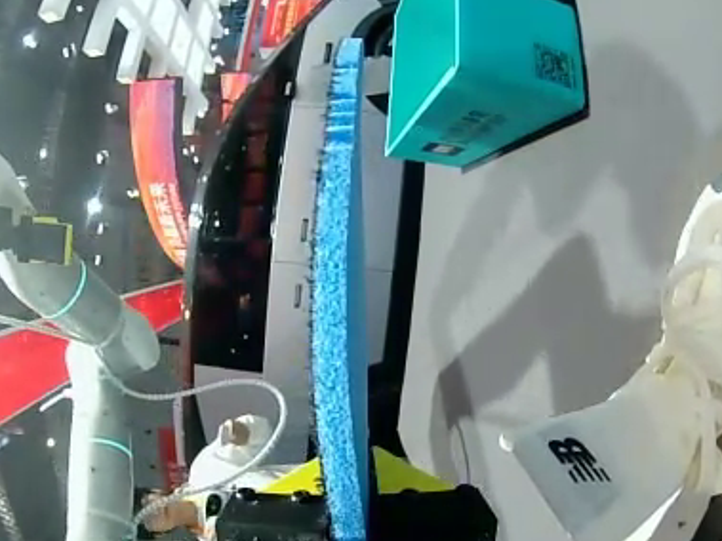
Ranking the point at (450, 511) and the point at (191, 143) by depth, the farther comes out as the point at (191, 143).
From the viewpoint of this photo, the point at (524, 233) is 45.8 centimetres away.
The z-distance from the camera to the point at (120, 75) is 446.0 centimetres.
Comparing the point at (528, 39) with the point at (313, 44), the nearer to the camera is the point at (528, 39).
The point at (633, 239) sits 27.0 centimetres from the camera.
Straight-line distance, the point at (191, 143) to the point at (120, 75): 167.6 centimetres.
